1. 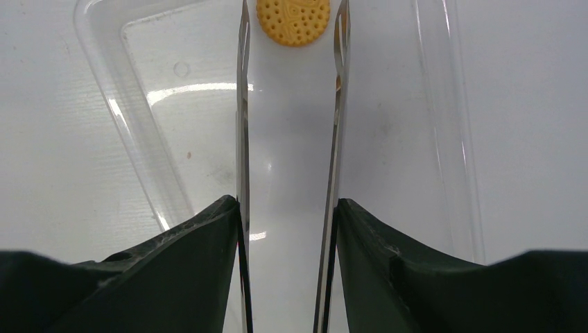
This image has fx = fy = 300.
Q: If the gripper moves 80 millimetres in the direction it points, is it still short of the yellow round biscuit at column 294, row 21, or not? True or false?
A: True.
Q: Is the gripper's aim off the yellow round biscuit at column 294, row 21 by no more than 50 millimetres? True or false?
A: True.
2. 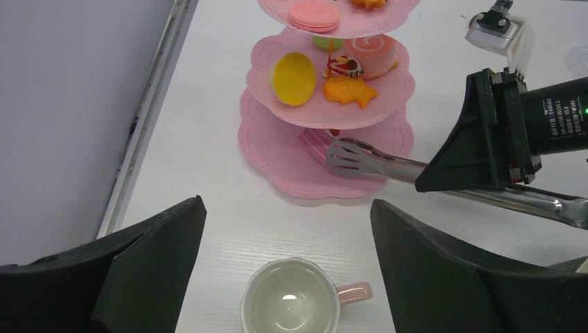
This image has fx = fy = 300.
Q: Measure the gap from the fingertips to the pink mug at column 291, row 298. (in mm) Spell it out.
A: One hundred eighty-two millimetres.
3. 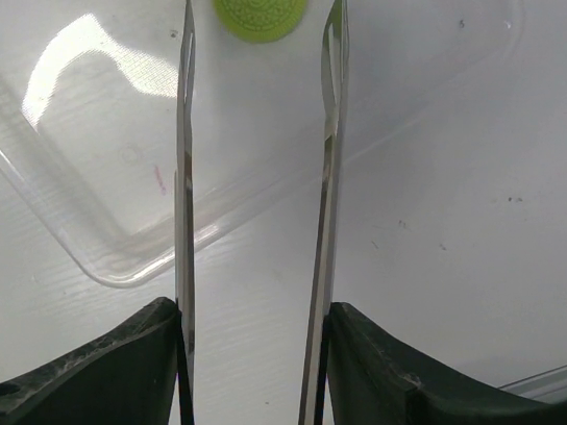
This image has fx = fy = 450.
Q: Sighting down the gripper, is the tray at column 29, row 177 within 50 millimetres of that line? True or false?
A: False.
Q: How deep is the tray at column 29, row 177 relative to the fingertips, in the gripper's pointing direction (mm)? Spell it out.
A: Ninety-six millimetres.
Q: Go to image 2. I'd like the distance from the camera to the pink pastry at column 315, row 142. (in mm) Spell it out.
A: Four hundred thirty-six millimetres.
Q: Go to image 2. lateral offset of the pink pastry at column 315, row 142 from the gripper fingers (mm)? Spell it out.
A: Right twenty-eight millimetres.
